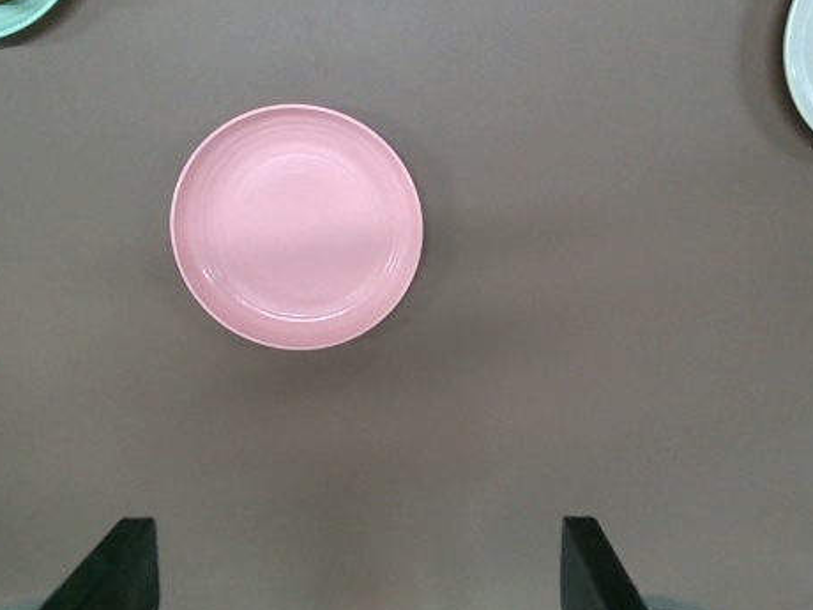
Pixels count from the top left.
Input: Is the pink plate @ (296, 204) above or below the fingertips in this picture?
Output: above
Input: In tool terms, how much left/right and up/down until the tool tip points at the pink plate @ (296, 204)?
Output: 3.1 inches to the left, 3.3 inches up
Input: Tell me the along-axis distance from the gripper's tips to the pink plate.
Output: 15.8 inches
